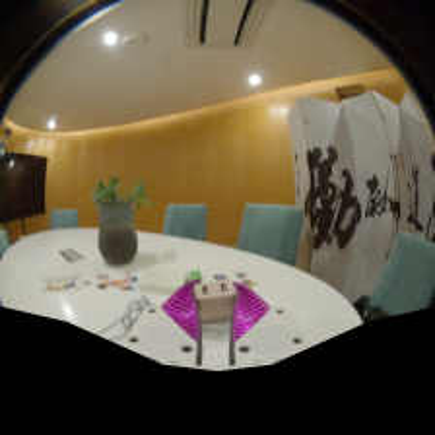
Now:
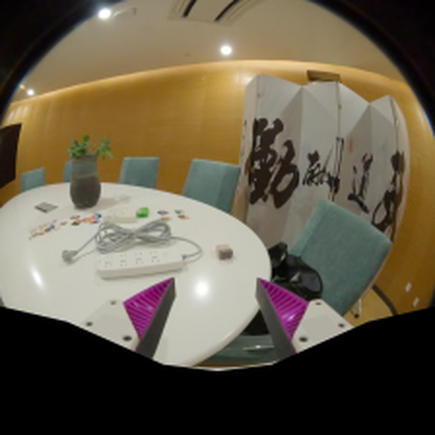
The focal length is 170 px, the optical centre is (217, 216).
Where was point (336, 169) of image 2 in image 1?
[396, 192]
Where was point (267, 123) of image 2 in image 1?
[321, 153]
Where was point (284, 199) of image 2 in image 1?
[348, 237]
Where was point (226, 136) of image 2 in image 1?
[274, 176]
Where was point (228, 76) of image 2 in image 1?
[263, 110]
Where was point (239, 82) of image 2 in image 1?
[276, 115]
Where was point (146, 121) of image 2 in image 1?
[188, 166]
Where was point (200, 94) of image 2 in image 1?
[240, 132]
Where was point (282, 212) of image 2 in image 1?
[346, 253]
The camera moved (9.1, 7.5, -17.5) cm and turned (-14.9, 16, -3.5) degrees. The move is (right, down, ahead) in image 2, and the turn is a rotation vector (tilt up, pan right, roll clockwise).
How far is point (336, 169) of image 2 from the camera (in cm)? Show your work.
In image 1: (396, 192)
Lens distortion: too large to triangulate
Estimated depth ≈ 94.5 cm
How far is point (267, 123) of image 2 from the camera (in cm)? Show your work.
In image 1: (321, 153)
Lens distortion: too large to triangulate
Estimated depth ≈ 118.4 cm
